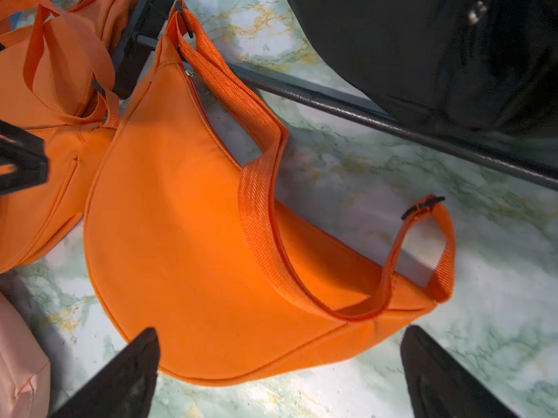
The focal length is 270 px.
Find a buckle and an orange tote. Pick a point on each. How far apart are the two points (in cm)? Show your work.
Buckle: at (436, 199), depth ≈ 20.3 cm
Orange tote: at (259, 300), depth ≈ 19.9 cm
Gap in the image plane ≈ 14.9 cm
Depth gap = 20.3 − 19.9 = 0.4 cm
Straight-line distance = √(gap in the image plane² + depth gap²) = √(14.9² + 0.4²) = 14.9 cm
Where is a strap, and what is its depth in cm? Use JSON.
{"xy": [241, 101], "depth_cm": 25.4}
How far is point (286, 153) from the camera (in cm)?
25.1
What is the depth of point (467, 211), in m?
0.200
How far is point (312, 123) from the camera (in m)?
0.249
